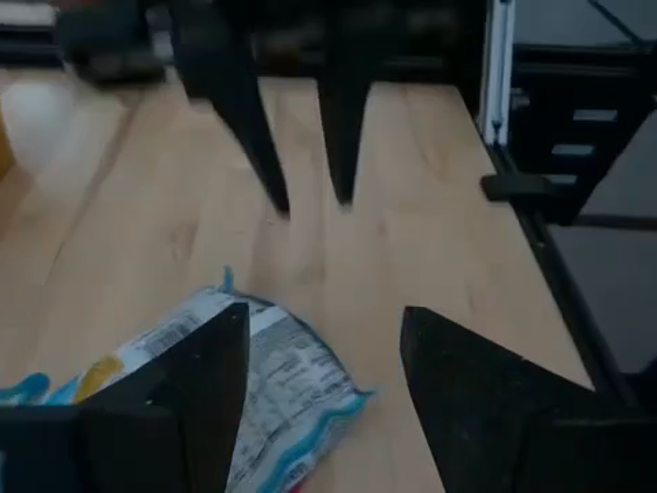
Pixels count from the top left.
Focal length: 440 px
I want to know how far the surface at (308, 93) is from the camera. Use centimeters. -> 50.6
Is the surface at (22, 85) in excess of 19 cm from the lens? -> Yes
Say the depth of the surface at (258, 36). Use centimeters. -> 19.6
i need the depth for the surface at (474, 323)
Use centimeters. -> 30.8
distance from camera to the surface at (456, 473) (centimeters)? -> 8.1
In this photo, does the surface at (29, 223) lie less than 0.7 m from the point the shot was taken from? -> Yes
